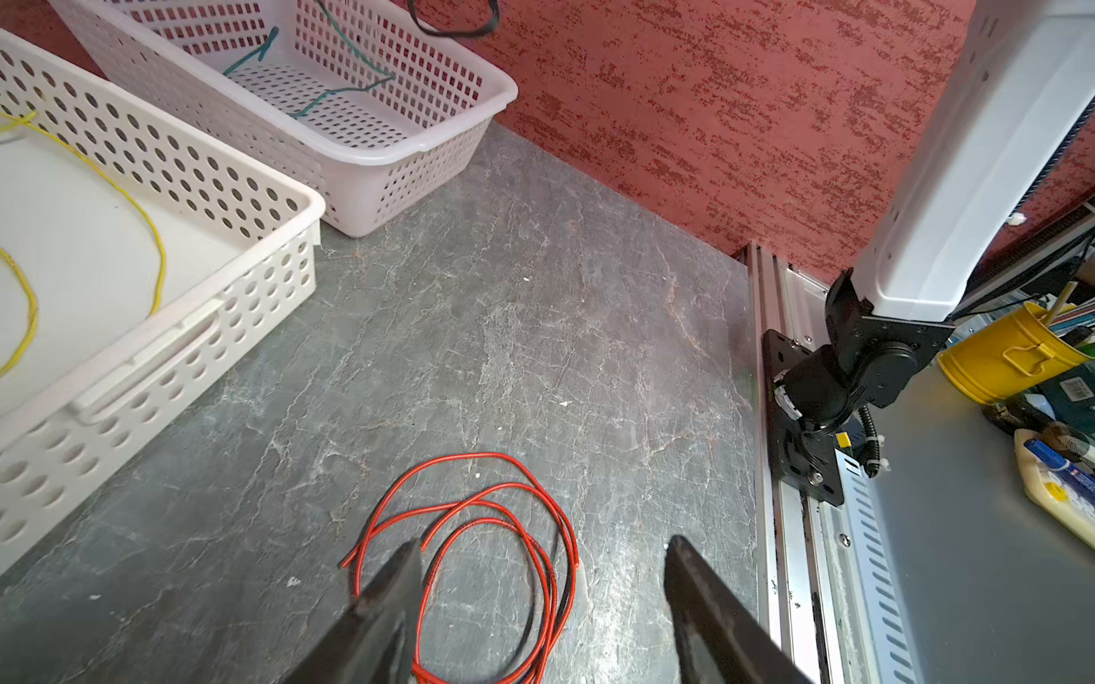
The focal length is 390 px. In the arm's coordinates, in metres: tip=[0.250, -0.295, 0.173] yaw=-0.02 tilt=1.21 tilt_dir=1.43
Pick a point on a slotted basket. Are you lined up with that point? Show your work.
Slotted basket: pixel (112, 371)
Spot straight below the gripper: (450, 637)
Error right in the picture ~ -0.166 m
Error up in the picture ~ 0.074 m
Picture right, in the arm's axes = (cos(yaw), sin(yaw)) = (cos(-0.02), sin(-0.02)) = (1.000, -0.020)
Picture up, in the arm's axes = (-sin(yaw), cos(yaw)) = (0.020, 1.000)
Move = error right * picture right + error up * picture up = -0.166 * (1.000, -0.020) + 0.074 * (0.020, 1.000) = (-0.165, 0.077) m
Goal = tip + move = (0.250, -0.295) + (-0.165, 0.077) = (0.085, -0.218) m
Distance to move = sqrt((-0.165)**2 + 0.077**2) = 0.182 m
Lined up (within 0.02 m)? 0.182 >= 0.02, so no
